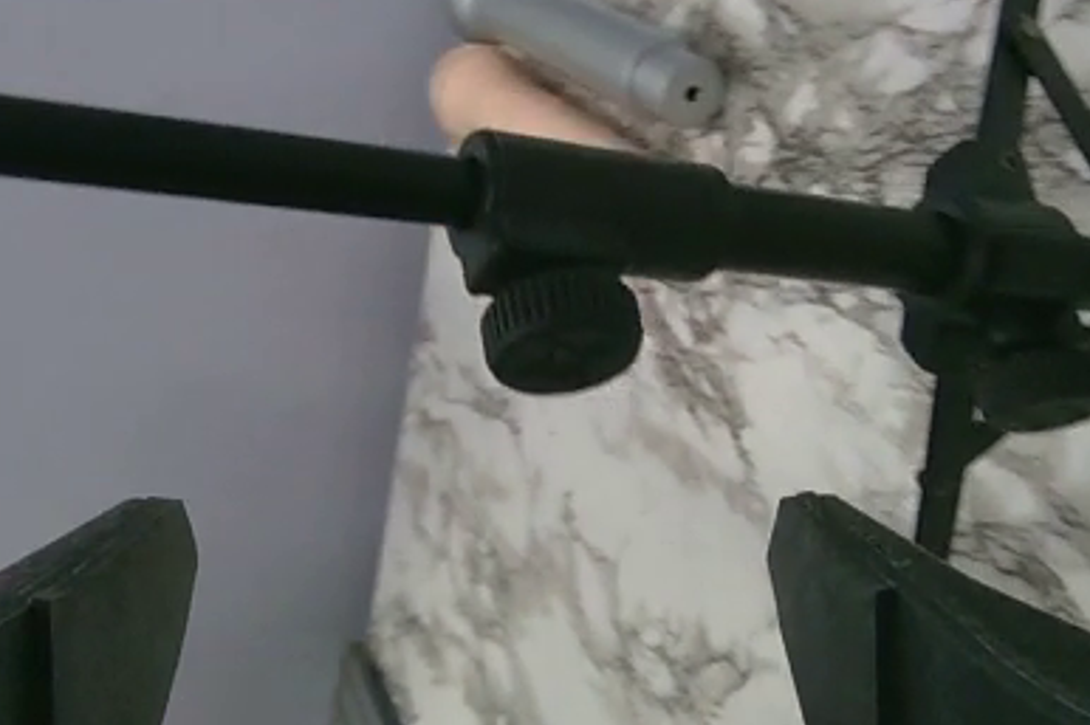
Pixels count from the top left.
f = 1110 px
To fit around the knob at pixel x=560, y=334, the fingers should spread 0.02 m.
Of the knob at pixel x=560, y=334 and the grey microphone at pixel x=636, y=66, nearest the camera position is the knob.
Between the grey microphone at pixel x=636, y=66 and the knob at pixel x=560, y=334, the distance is 0.27 m.
